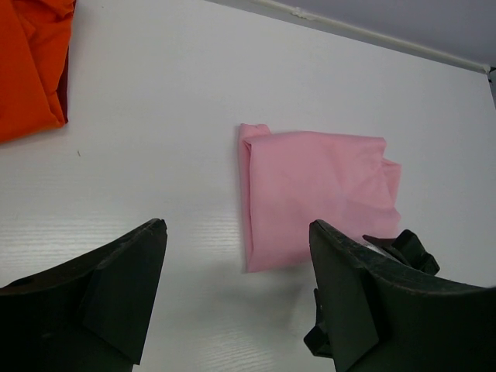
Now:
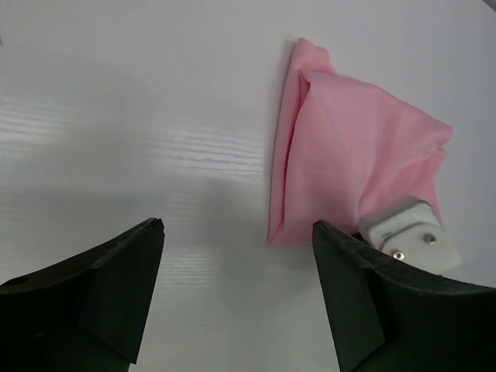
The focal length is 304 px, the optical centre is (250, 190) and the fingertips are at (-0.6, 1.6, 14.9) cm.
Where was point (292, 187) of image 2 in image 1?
[256, 223]
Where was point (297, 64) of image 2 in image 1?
[241, 139]
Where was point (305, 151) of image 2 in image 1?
[262, 193]
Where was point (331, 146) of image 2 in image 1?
[282, 185]
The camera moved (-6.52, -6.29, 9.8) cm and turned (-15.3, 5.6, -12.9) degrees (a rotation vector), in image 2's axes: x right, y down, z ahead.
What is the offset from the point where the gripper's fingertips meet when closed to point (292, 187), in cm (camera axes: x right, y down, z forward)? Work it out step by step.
Match in image 1: (256, 223)
Lens distortion: small
Without the rotation = (256, 223) rotated by (15.3, -5.6, 12.9) degrees = (228, 139)
Disparity in x = 228 − 292 = -64 px
Pixels from centre = 228 − 250 = -22 px
Depth = (focal length × move right − pixels from centre × move ahead) / disparity = (304 × (-6.52) − (-22) × 9.8) / (-64) = (-1982.08 − (-215.6)) / (-64) = -1766.48 / (-64) = 27.6 cm
Right of the camera = (x − centre x) × depth / focal length = (292 − 250) × 27.6 / 304 = 3.8 cm
Down from the camera = (y − centre y) × depth / focal length = (187 − 190) × 27.6 / 304 = -0.3 cm
Offset = (right, down, depth) − fingertips = (3.8, -0.3, 27.6) − (-0.6, 1.6, 14.9) = (4.4, -1.9, 12.7) cm
Between the fingers? no
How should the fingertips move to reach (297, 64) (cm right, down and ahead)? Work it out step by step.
Match in image 1: (241, 139)
Lens distortion: small
Without the rotation = (241, 139) rotated by (15.3, -5.6, 12.9) degrees = (232, 45)
Disparity in x = 232 − 297 = -65 px
Pixels from centre = 232 − 250 = -18 px
Depth = (focal length × move right − pixels from centre × move ahead) / disparity = (304 × (-6.52) − (-18) × 9.8) / (-65) = (-1982.08 − (-176.4)) / (-65) = -1805.68 / (-65) = 27.8 cm
Right of the camera = (x − centre x) × depth / focal length = (297 − 250) × 27.8 / 304 = 4.3 cm
Down from the camera = (y − centre y) × depth / focal length = (64 − 190) × 27.8 / 304 = -11.5 cm
Offset = (right, down, depth) − fingertips = (4.3, -11.5, 27.8) − (-0.6, 1.6, 14.9) = (4.9, -13.1, 12.9) cm
Between the fingers? no
